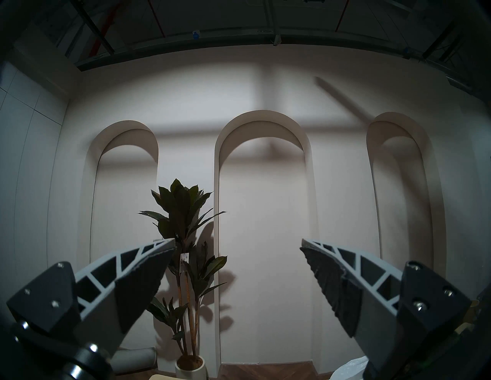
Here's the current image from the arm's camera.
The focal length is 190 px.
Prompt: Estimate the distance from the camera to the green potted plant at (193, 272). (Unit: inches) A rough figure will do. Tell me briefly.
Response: Estimated at 50 in.

